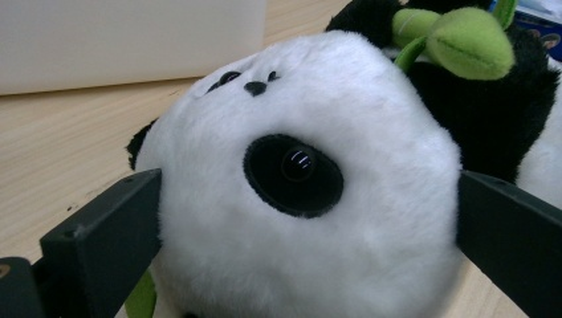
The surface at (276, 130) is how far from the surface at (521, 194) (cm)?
approximately 6.1cm
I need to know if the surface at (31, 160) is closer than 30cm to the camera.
yes
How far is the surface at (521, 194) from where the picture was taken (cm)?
approximately 6.7cm
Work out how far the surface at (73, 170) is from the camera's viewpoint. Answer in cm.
approximately 18.7cm
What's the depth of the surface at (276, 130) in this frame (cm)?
approximately 7.7cm
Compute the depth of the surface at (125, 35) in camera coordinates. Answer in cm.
approximately 21.0cm
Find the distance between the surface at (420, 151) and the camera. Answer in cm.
approximately 7.6cm
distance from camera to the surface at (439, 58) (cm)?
approximately 8.0cm
